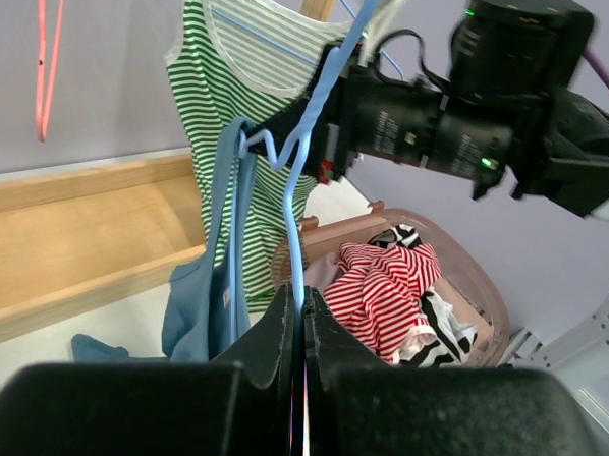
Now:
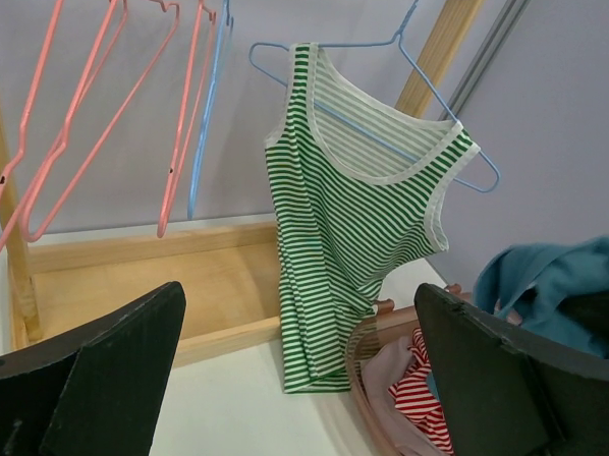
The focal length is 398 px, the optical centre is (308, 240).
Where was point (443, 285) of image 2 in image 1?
[366, 203]
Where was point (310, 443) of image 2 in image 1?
hidden
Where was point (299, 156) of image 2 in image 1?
[204, 72]
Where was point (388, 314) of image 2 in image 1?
[313, 230]
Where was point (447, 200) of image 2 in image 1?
hidden
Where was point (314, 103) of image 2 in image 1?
[212, 10]
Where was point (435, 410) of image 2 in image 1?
[358, 309]
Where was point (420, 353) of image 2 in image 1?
[345, 264]
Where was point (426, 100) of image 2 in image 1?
[329, 3]
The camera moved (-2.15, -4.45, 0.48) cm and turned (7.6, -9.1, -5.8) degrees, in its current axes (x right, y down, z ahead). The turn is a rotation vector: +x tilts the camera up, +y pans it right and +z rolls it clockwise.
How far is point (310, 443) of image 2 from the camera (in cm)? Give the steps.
In image 1: hidden, so can't triangulate
Depth ≈ 57.6 cm
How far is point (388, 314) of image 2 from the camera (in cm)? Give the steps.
In image 1: (313, 230)
Lens distortion: small
With the camera's turn undone = (313, 230) rotated by (-7.6, 9.1, 5.8) degrees = (375, 287)
Shift in y = 287 - 314 = -27 px
Pixels from centre = 287 - 240 = 47 px
Depth = (focal length * move down - pixels from centre * move ahead) / shift = (398 * (-4.45) - 47 * 0.48) / (-27) = (-1771.1 - 22.56) / (-27) = -1793.66 / (-27) = 66.4 cm
